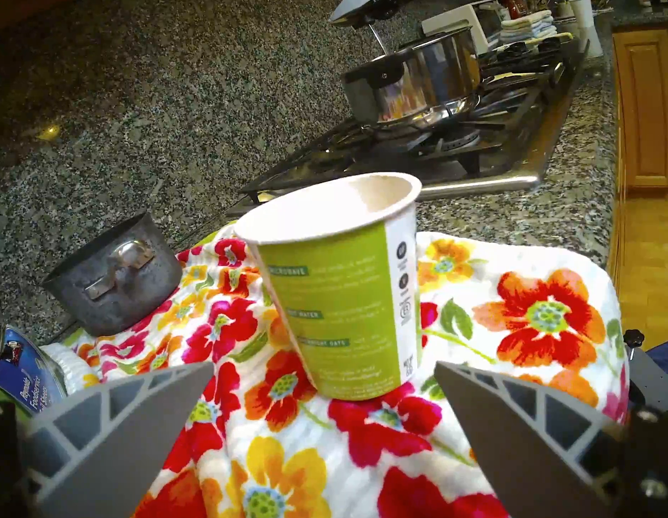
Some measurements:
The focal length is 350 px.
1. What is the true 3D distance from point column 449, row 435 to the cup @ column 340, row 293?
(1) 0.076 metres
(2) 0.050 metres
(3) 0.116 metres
1
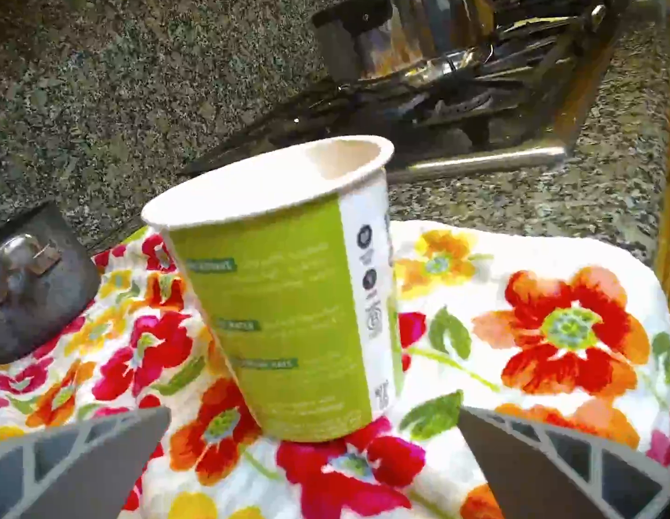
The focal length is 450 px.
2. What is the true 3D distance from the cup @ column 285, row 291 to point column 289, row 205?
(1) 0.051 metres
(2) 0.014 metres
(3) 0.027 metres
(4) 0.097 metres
3
